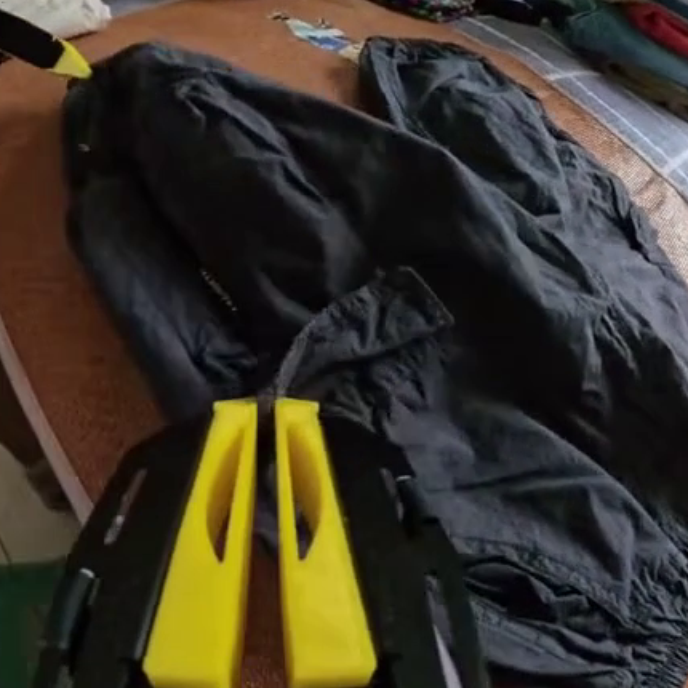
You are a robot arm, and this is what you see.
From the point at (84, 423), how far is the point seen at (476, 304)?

25.9cm

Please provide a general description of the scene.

A wrinkled, dark garment lies across a brown surface, with a black and yellow gripper positioned at it in the foreground. The tip of another black and yellow tool is visible at the upper left. Further fabric items in various colours are located along the top of the view.

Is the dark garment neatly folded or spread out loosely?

The dark garment is spread out loosely and is wrinkled.

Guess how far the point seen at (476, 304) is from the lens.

28.2cm

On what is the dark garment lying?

On a brown surface

